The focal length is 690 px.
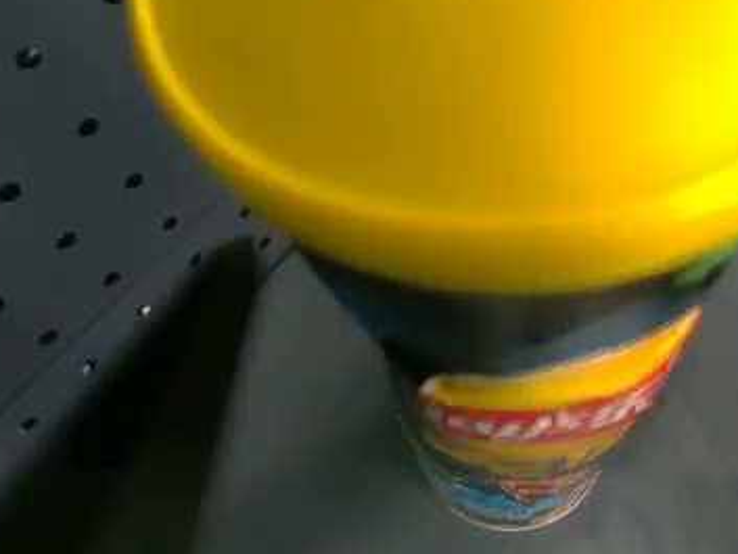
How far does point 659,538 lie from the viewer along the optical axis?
8.71 inches

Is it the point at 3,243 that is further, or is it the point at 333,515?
the point at 333,515

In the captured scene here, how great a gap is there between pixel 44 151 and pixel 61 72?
2.3cm

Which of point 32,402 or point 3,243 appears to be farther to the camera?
point 32,402

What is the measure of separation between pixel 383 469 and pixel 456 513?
0.032 meters

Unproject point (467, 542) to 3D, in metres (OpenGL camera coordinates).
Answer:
(0.035, -0.094, -0.237)

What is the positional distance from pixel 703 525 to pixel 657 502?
0.017 meters

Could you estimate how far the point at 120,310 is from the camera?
0.856 feet

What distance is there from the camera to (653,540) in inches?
8.72

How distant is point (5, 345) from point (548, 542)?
0.188m

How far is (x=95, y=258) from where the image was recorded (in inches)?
9.49

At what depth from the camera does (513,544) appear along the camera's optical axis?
233 millimetres

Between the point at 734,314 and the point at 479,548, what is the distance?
0.436ft

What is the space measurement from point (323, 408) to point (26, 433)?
0.337ft

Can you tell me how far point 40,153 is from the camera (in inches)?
8.21

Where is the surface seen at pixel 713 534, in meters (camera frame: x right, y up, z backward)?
(0.117, -0.088, -0.217)

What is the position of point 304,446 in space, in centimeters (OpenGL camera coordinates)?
(-2.3, -6.5, -26.7)

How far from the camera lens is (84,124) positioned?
21.8 centimetres

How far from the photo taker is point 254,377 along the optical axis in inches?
11.24

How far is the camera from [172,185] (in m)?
0.248
